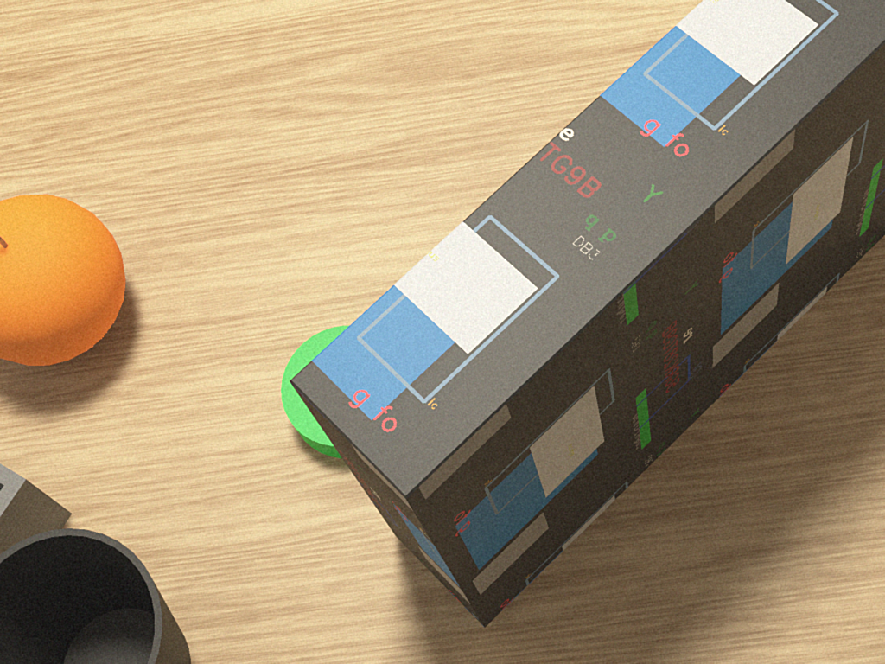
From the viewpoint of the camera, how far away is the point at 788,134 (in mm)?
541

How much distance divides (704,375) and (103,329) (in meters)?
0.288

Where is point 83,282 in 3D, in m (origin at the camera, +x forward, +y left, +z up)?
(0.727, 0.167, 0.023)

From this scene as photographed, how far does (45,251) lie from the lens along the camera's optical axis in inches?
28.35

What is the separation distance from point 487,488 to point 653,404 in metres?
0.112

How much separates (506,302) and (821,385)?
0.240 m

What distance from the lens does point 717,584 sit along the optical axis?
2.255 ft

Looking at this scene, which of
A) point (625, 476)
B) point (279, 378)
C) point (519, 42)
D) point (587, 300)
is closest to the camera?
point (587, 300)

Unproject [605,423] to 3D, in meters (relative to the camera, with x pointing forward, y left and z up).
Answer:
(0.616, -0.064, -0.036)

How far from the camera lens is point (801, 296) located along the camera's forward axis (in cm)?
70.3

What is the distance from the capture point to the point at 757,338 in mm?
697

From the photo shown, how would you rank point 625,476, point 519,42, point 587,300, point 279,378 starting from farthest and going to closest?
point 519,42, point 279,378, point 625,476, point 587,300

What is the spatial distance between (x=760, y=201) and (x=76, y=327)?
13.15 inches

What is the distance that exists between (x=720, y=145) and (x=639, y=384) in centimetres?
11.3

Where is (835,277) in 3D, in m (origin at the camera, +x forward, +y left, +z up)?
(0.724, -0.182, 0.025)

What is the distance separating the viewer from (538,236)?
540 millimetres

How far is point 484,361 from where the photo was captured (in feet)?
1.724

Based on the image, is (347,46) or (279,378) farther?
(347,46)

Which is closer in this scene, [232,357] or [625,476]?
[625,476]

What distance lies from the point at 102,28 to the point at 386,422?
42.2 cm

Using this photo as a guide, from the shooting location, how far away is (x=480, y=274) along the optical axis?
0.538m

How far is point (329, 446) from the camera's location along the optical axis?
722 mm
